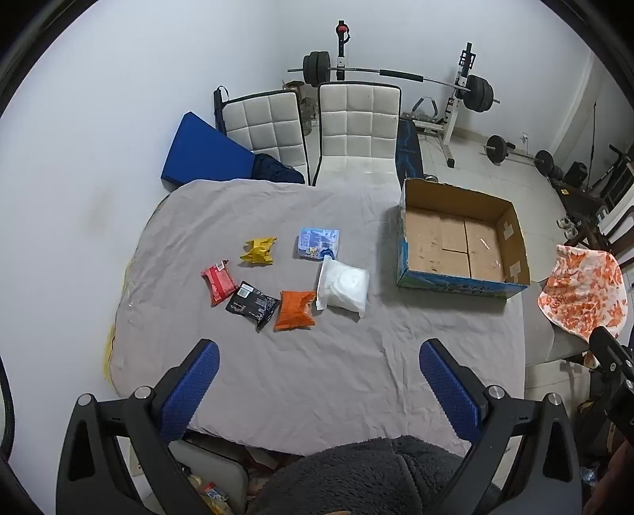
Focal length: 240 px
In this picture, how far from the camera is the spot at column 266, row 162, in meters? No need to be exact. 1.09
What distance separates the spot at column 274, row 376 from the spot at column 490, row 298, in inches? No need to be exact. 22
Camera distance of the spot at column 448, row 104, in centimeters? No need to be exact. 152
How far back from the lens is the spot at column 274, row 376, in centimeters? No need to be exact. 48
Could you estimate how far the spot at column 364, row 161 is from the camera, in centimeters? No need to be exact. 119
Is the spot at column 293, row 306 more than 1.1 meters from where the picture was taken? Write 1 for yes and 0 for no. 0
